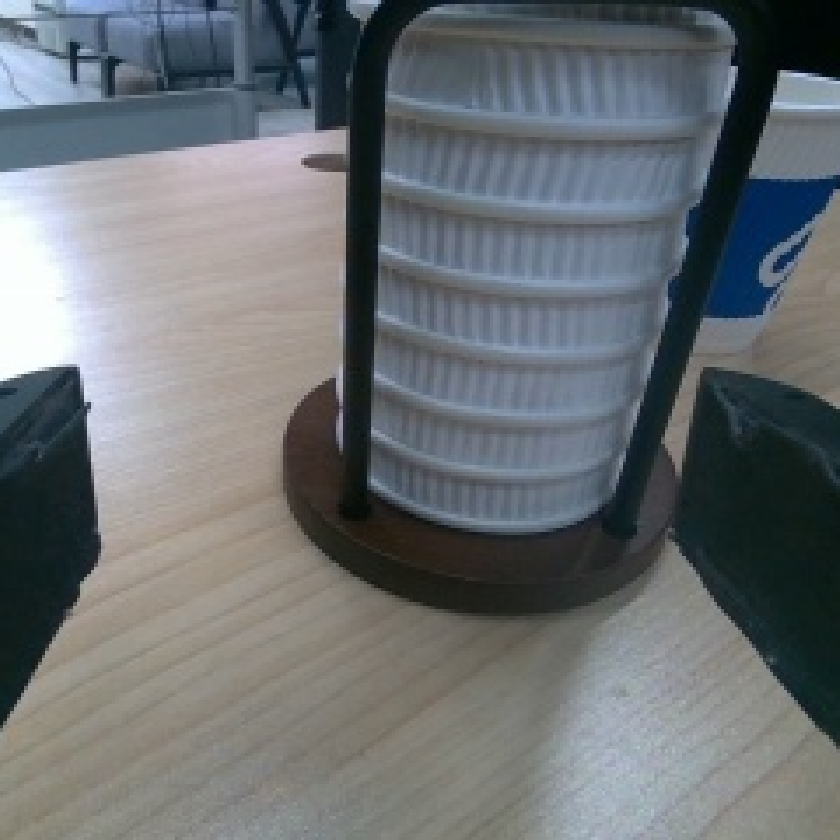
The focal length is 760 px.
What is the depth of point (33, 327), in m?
0.292
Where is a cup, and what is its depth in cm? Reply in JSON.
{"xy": [827, 110], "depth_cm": 23.2}
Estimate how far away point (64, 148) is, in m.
1.775
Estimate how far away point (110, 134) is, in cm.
181.7
